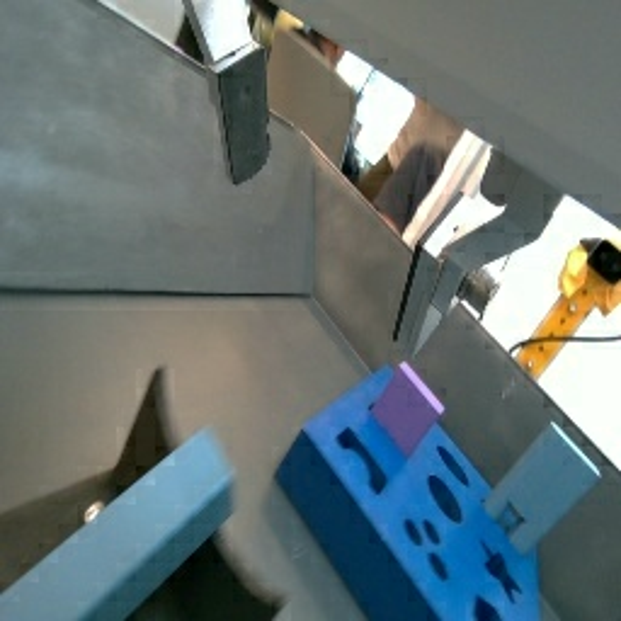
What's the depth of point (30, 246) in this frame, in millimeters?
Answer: about 300 mm
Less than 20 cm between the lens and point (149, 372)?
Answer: no
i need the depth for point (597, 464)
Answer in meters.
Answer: about 0.460 m
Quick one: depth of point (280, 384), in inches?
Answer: about 16.9 in
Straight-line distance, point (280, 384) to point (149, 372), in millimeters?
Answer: about 151 mm
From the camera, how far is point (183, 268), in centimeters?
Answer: about 42.5 cm
